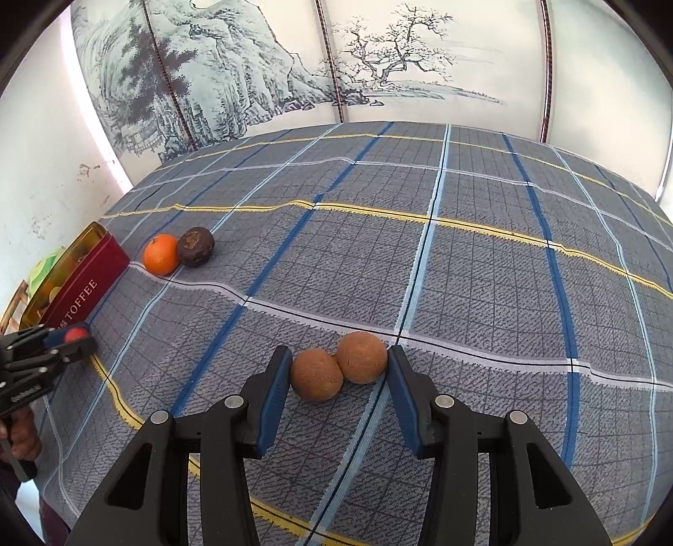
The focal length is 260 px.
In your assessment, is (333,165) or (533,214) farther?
(333,165)

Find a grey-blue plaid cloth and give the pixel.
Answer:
(463, 273)

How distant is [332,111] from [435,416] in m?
0.66

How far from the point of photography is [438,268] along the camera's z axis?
0.16 meters

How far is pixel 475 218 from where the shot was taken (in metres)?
0.19

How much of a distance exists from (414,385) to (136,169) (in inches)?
47.67

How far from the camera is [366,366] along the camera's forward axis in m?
0.11

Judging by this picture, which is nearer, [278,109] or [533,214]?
[533,214]

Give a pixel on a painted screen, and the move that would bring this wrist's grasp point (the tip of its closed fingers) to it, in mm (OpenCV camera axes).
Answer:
[379,63], offset (91, -519, 277)

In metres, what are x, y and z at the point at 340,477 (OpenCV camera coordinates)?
(0.002, 0.086, 0.092)

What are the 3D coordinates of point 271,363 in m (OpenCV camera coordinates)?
(-0.027, 0.032, 0.101)

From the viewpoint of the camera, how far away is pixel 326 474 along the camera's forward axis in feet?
0.31

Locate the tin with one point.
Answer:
(80, 290)

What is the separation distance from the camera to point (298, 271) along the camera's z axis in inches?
7.08

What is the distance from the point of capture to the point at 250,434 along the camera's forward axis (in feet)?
0.21

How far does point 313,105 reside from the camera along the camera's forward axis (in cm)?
52.9

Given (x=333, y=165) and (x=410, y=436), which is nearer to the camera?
(x=410, y=436)

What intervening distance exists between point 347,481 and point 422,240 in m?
0.16

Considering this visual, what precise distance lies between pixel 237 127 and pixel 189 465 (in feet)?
2.54

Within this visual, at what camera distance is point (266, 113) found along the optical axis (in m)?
0.56
